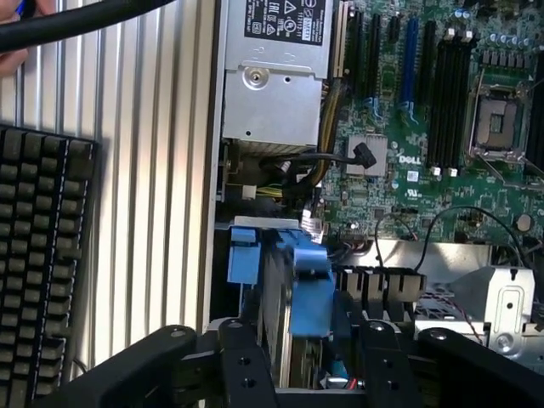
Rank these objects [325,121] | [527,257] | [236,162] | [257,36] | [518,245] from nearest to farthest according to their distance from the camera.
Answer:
1. [257,36]
2. [236,162]
3. [325,121]
4. [518,245]
5. [527,257]

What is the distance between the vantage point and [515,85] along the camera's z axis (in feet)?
1.264

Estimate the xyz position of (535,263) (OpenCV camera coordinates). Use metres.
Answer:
(0.322, 0.069, 0.403)

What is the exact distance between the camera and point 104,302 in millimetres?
386

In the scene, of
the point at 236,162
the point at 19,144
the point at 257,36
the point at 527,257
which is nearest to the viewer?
the point at 257,36

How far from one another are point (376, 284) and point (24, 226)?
1.156ft

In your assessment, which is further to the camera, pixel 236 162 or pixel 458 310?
pixel 458 310

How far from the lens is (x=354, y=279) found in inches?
12.19

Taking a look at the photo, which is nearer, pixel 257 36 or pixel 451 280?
pixel 257 36

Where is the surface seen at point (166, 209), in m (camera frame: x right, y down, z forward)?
(-0.120, 0.002, 0.382)

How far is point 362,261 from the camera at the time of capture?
0.393 metres

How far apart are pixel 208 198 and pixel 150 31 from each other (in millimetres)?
256

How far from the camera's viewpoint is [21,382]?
0.346 metres

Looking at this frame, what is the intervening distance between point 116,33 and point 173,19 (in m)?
0.064

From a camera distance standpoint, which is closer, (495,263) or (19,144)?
(19,144)

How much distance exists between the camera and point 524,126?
391 mm

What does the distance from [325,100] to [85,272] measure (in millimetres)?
323

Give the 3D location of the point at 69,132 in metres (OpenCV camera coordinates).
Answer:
(-0.222, -0.083, 0.363)

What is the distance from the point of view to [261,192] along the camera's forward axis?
0.960 feet

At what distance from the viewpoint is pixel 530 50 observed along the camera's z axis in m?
0.384

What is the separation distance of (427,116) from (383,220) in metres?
0.129

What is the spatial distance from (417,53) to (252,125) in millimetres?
262

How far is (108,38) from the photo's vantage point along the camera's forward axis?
14.14 inches
